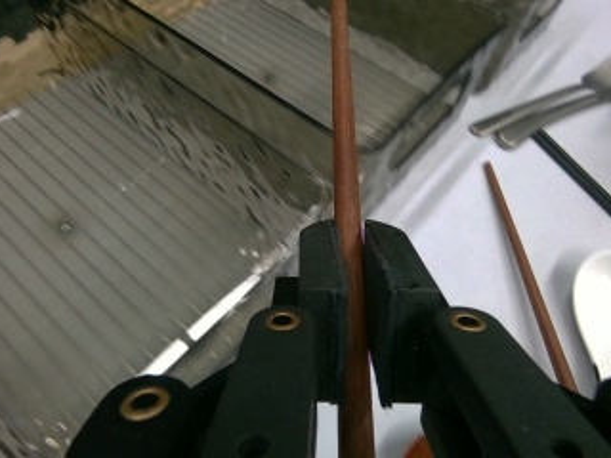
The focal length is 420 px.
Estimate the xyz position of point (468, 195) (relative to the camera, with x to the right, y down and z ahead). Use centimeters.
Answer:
(10.8, -2.2, 27.1)

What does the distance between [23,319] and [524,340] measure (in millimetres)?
262

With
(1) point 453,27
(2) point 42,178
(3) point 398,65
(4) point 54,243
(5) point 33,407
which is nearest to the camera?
(5) point 33,407

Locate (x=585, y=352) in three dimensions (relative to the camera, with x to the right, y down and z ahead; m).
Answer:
(0.153, 0.067, 0.222)

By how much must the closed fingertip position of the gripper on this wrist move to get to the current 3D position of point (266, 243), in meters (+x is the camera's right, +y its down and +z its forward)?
(-0.034, 0.001, 0.128)

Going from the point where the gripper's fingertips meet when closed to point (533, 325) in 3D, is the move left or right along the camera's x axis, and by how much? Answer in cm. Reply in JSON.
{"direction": "right", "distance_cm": 11.6}

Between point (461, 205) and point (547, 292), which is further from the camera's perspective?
point (461, 205)

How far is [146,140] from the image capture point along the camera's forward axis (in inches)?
10.88

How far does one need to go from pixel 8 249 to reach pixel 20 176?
5.1 centimetres

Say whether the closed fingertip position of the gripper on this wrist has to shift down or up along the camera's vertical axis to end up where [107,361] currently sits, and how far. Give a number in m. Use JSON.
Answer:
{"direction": "down", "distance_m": 0.057}

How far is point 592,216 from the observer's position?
0.885 feet

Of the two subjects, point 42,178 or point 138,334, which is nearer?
point 138,334

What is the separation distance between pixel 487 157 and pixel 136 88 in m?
0.233

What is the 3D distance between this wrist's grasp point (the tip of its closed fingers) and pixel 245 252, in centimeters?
13.3

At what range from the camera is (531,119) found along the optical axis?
1.011 ft

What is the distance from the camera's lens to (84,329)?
209mm

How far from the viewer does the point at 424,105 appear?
209 millimetres

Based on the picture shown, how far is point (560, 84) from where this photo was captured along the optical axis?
338 millimetres

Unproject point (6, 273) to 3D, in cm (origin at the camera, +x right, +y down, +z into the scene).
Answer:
(-15.9, 2.4, 22.2)

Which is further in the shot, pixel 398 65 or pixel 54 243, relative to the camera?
pixel 398 65

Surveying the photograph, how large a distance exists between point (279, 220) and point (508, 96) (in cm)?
22.7

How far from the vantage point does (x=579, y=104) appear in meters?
0.321

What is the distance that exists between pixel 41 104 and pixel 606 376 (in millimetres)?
382

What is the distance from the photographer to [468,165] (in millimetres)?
285

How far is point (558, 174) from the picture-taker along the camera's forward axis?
0.940 feet

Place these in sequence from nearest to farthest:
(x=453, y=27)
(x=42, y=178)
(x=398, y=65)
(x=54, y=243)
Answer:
(x=54, y=243), (x=42, y=178), (x=453, y=27), (x=398, y=65)

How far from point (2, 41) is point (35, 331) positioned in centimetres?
19.5
